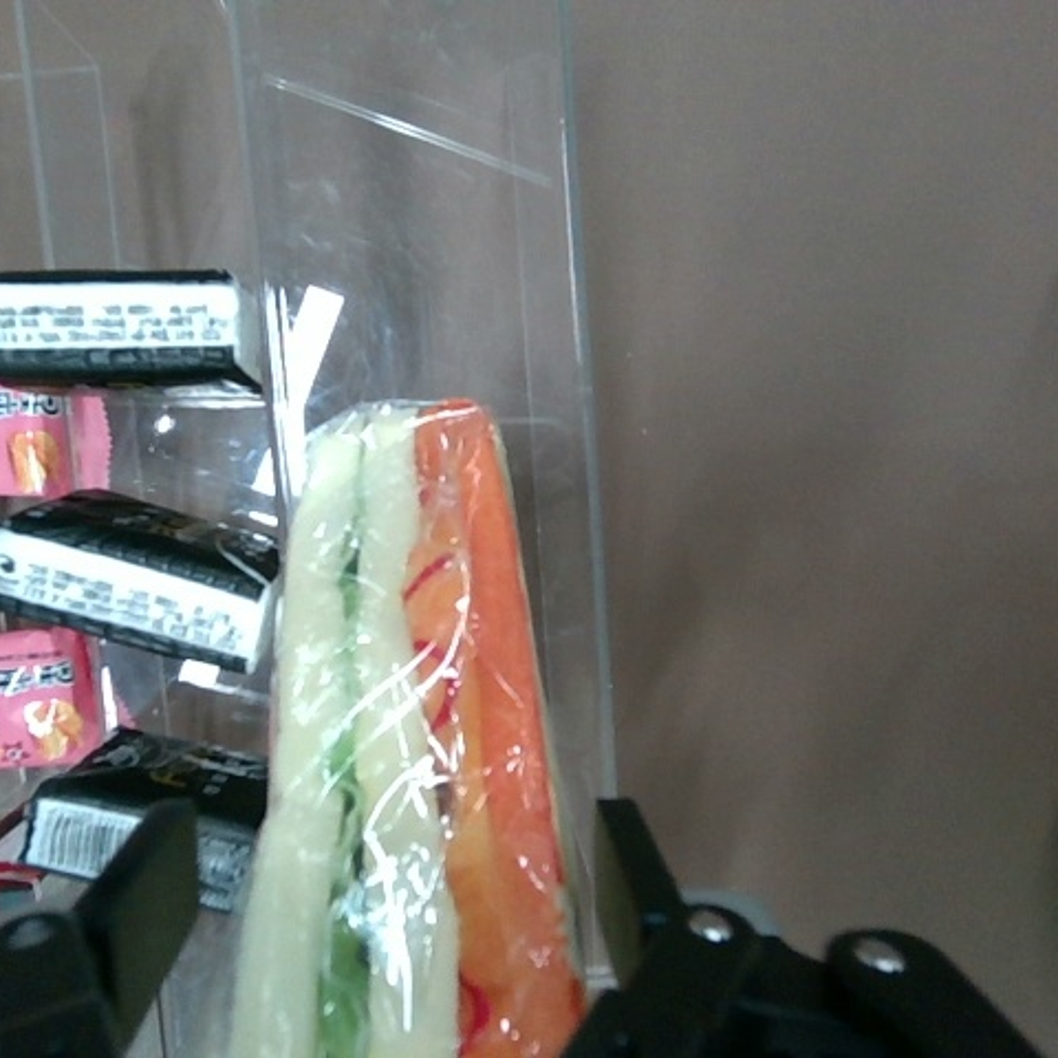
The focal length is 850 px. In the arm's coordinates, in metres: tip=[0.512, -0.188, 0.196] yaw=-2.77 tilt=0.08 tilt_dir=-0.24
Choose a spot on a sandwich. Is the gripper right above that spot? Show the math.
Sandwich: pixel (404, 730)
Where the gripper would land: (401, 822)
Gap right in the picture ≈ 0.003 m
Gap up in the picture ≈ 0.020 m
Picture right, in the arm's axes = (cos(yaw), sin(yaw)) = (cos(-2.77), sin(-2.77)) = (-0.932, -0.363)
Picture up, in the arm's axes = (-sin(yaw), cos(yaw)) = (0.363, -0.932)
Move = gap right × picture right + gap up × picture up = 0.003 × (-0.932, -0.363) + 0.020 × (0.363, -0.932) = (0.004, -0.020) m
New position = tip + move = (0.512, -0.188) + (0.004, -0.020) = (0.516, -0.208) m
Distance to move = √(0.004² + (-0.020)²) = 0.02040 m
Lined up (within 0.02 m)? 0.02040 ≥ 0.02, so no
